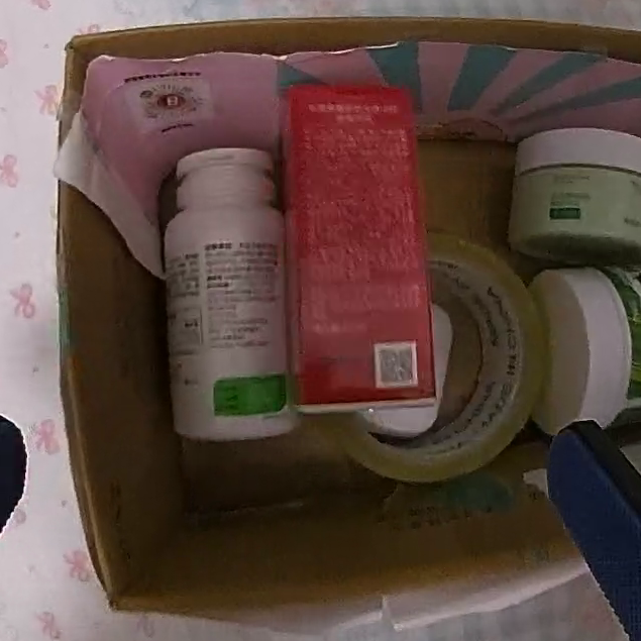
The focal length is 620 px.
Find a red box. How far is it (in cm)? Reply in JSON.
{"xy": [352, 200], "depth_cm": 19.0}
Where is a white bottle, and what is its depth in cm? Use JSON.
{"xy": [224, 236], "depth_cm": 22.2}
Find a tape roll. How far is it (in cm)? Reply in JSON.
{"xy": [470, 282], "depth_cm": 24.2}
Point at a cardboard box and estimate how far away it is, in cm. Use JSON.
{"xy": [269, 523], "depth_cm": 21.6}
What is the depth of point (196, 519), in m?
0.229
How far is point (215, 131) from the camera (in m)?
0.235
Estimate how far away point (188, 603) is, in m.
0.152
